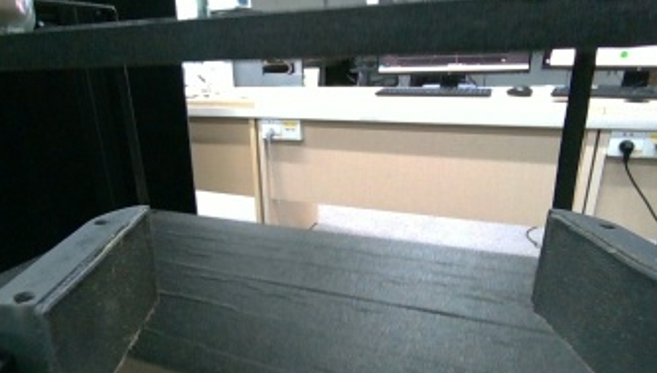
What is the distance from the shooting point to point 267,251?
11.40 inches

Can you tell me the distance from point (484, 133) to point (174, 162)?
1.024 metres

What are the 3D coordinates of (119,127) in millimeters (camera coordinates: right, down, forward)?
(-707, -200, 1410)

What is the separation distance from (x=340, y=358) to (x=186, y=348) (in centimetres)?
7.2

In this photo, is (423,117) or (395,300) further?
(423,117)

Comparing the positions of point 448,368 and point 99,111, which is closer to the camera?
point 448,368

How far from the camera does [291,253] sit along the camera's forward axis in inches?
11.30

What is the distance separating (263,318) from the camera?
21.7cm

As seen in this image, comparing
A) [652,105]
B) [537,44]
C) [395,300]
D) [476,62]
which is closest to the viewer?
[537,44]

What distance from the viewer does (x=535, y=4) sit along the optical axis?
10.8cm

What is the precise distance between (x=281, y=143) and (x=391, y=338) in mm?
1364

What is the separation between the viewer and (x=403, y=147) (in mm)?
1390

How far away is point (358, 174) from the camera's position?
1476 millimetres

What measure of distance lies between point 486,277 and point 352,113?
46.07 inches

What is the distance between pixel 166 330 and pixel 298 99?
1398 mm

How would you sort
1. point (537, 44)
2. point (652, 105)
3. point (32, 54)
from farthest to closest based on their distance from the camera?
point (652, 105), point (32, 54), point (537, 44)

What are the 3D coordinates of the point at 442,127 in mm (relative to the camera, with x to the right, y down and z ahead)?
(345, -179, 1328)

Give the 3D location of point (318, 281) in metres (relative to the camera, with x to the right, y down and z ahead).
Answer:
(-0.006, 0.056, 0.251)

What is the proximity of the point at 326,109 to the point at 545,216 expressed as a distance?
74.8 centimetres

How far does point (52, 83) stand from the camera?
4.191ft

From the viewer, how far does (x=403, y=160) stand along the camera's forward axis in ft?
4.616

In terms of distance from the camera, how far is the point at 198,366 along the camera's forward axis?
0.604 ft

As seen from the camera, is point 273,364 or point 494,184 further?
point 494,184
